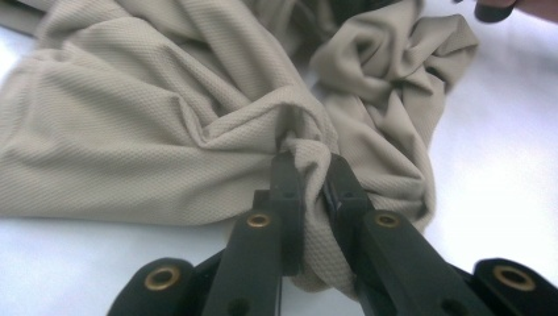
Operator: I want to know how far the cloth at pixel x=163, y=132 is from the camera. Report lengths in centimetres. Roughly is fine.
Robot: approx. 10 centimetres
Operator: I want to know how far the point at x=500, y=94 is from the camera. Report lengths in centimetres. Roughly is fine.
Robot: approx. 22 centimetres
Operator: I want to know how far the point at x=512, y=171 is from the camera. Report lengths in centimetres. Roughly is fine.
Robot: approx. 18 centimetres
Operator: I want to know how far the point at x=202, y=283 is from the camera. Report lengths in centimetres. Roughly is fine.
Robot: approx. 6 centimetres
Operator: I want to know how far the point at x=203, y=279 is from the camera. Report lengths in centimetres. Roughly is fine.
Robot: approx. 6 centimetres
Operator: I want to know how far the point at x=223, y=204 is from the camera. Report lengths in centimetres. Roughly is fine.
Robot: approx. 10 centimetres
